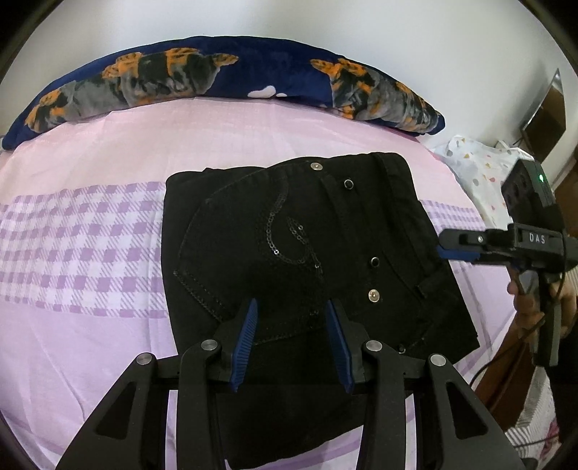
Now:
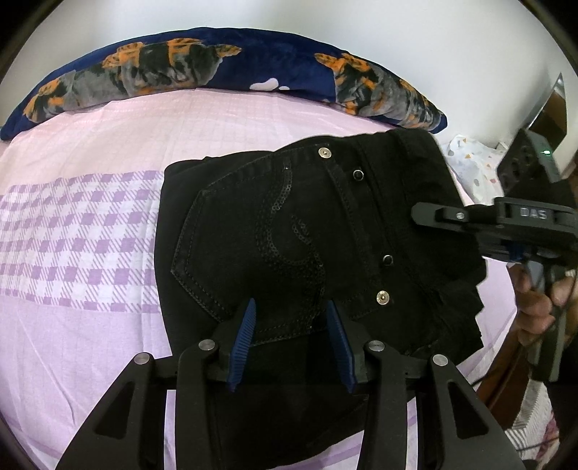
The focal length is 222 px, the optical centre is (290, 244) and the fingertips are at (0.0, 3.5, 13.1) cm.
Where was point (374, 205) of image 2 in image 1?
[362, 211]
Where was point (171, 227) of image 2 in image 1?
[174, 234]
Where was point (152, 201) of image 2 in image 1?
[155, 212]
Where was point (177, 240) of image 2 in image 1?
[180, 245]
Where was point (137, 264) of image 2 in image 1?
[143, 272]
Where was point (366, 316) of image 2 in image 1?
[361, 313]
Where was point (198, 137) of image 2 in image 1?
[198, 149]
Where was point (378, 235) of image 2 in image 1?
[367, 239]
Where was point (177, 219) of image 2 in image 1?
[181, 227]
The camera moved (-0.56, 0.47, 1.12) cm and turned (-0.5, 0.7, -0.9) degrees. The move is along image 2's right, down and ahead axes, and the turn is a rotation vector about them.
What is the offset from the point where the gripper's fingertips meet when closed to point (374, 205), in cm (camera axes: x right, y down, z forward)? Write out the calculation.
Match in image 1: (362, 211)
Lens distortion: too large to triangulate
Depth by eye ≈ 14.5 cm
Right of the camera ≈ 5.8 cm
Down from the camera ≈ -2.7 cm
Offset = (right, down, depth) - fingertips = (5.8, -2.7, 14.5) - (0.0, 3.5, 13.1) = (5.8, -6.2, 1.4) cm
Between the fingers? no
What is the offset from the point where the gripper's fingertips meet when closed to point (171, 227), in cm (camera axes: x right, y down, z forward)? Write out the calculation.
Match in image 1: (174, 234)
Lens distortion: too large to triangulate
Depth by eye ≈ 13.0 cm
Right of the camera ≈ -7.8 cm
Down from the camera ≈ -1.1 cm
Offset = (right, down, depth) - fingertips = (-7.8, -1.1, 13.0) - (0.0, 3.5, 13.1) = (-7.8, -4.6, -0.1) cm
Between the fingers? no
